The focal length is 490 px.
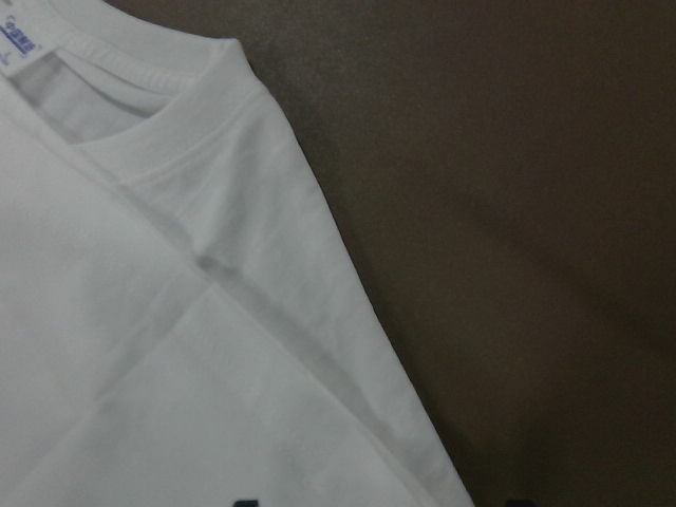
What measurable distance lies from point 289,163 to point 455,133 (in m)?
0.061

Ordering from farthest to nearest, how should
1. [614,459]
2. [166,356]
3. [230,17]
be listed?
[230,17] > [166,356] > [614,459]

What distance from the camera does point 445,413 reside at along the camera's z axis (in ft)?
0.527

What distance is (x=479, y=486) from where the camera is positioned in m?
0.155

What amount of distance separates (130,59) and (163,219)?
69 mm

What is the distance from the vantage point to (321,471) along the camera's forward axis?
0.160 meters

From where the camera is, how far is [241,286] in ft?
0.580

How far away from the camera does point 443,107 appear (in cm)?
17.7

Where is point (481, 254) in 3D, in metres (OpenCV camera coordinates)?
(0.048, 0.001, 0.167)

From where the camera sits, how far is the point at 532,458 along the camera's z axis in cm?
15.4

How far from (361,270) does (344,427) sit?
0.053m

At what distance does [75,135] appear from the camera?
0.648 ft

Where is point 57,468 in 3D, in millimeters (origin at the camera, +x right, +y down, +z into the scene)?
(-102, 79, 176)

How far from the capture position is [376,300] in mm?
170

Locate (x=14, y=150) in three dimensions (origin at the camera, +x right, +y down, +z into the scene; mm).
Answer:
(-135, -42, 201)

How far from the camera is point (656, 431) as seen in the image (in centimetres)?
14.9

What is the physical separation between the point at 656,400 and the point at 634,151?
0.266ft

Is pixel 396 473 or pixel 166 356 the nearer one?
pixel 396 473

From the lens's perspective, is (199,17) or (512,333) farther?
(199,17)

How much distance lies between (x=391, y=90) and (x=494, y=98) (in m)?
0.037

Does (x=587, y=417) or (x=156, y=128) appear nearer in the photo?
(x=587, y=417)

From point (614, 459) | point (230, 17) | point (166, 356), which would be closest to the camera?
point (614, 459)

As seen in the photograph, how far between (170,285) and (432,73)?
0.409 feet
